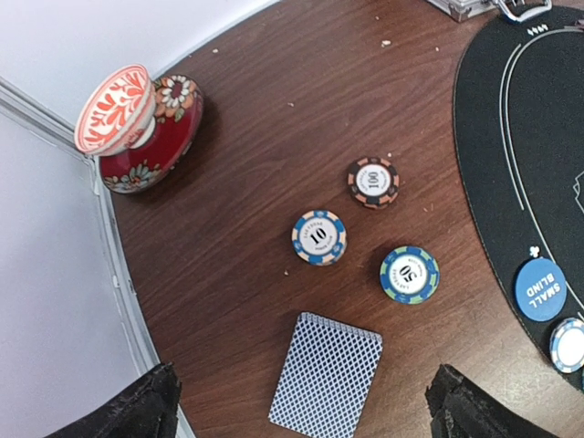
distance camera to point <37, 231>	26 cm.
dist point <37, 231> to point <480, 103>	47 cm.
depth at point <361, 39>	29 cm.
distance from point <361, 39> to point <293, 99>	11 cm.
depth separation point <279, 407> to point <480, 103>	4 cm.
